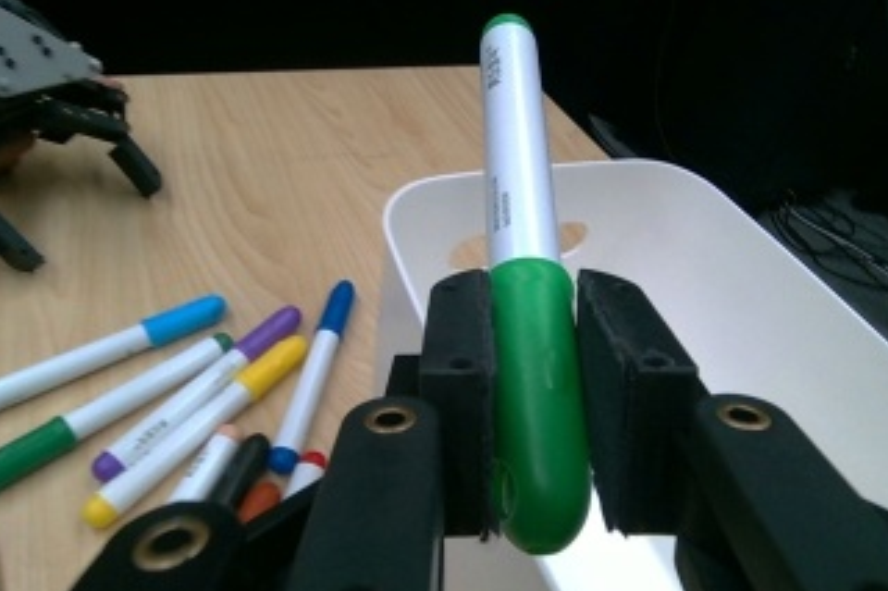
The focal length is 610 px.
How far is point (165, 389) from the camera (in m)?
0.318
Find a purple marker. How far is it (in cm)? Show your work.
Position in the image: (134, 445)
Edge pixels: (95, 476), (297, 311)
Size in pixels = sqrt((297 - 95)^2 + (476 - 311)^2) = 261 px
Actual size ≈ 13.0 cm
Depth = focal length * actual size / size in pixels = 610 * 13.0 / 261 = 30.4 cm
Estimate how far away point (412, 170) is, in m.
0.523
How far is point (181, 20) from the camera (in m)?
0.898
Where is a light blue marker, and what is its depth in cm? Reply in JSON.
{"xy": [165, 326], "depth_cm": 33.9}
